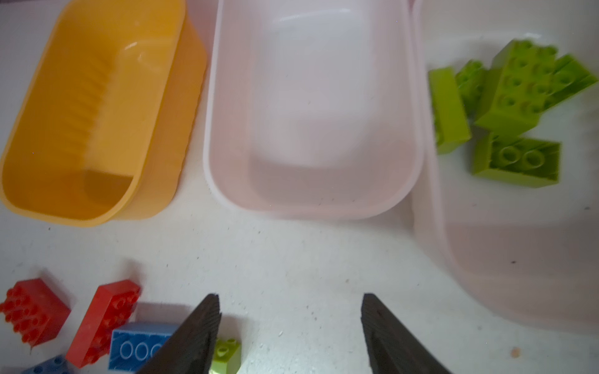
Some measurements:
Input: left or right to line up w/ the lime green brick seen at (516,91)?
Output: right
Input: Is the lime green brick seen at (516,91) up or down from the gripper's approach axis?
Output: up
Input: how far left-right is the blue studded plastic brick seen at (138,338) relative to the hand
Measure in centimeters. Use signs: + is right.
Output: -14.1
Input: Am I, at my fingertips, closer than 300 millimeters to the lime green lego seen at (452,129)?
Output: Yes
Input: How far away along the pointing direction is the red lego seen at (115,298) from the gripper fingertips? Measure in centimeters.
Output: 7.4
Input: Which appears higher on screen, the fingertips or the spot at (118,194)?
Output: The spot at (118,194)
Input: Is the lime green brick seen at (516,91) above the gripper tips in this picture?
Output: Yes
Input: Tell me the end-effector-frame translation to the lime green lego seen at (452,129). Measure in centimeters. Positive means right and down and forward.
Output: (13.6, -4.9, 10.8)
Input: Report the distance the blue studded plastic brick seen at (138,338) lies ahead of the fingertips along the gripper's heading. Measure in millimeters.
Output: 57
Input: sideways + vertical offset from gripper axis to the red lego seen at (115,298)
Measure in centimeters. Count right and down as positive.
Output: (-16.3, 9.3)
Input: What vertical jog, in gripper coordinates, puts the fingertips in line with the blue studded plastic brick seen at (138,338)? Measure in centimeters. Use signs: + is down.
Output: 12.5
